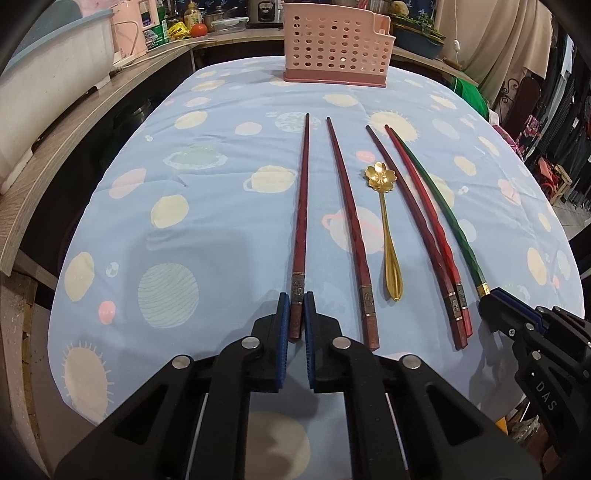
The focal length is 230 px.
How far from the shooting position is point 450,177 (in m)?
0.195

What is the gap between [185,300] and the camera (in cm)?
12.7

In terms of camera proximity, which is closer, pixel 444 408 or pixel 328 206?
pixel 444 408

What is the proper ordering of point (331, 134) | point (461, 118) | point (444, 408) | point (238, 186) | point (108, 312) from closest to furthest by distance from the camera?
point (444, 408), point (108, 312), point (238, 186), point (331, 134), point (461, 118)

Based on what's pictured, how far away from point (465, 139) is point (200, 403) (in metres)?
0.396

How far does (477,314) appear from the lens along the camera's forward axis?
0.121 metres

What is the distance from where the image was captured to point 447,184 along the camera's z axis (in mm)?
188

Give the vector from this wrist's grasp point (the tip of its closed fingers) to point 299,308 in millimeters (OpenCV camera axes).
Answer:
(2, 4, -5)

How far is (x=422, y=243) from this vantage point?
15.2 centimetres

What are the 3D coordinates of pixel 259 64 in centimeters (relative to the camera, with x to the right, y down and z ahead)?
(-8.0, -38.0, 38.0)

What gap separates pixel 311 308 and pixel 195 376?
0.060m

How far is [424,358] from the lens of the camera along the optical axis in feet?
0.358

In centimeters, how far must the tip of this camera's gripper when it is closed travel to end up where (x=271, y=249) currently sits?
3.7

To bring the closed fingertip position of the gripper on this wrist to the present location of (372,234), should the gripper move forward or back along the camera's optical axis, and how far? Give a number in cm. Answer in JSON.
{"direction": "forward", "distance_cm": 2.5}

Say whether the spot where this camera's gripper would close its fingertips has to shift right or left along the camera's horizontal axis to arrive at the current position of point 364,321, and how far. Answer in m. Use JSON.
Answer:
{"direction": "right", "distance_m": 0.040}

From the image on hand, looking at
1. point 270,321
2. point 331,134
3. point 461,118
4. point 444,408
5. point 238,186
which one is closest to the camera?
point 444,408

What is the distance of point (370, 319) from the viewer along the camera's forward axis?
122 millimetres

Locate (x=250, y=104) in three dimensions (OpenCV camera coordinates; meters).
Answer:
(-0.060, -0.178, 0.257)

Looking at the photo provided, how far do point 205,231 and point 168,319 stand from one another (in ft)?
0.219

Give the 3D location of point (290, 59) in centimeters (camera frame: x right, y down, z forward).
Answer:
(-0.9, -28.9, 28.0)

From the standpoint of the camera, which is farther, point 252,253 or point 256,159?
point 256,159

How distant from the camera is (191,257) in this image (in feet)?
0.468

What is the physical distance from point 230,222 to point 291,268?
0.057 metres

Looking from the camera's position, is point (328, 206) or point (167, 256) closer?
point (167, 256)

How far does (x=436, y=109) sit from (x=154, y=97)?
703 millimetres

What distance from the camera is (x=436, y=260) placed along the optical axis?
0.141 m

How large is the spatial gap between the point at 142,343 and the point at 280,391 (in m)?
0.091
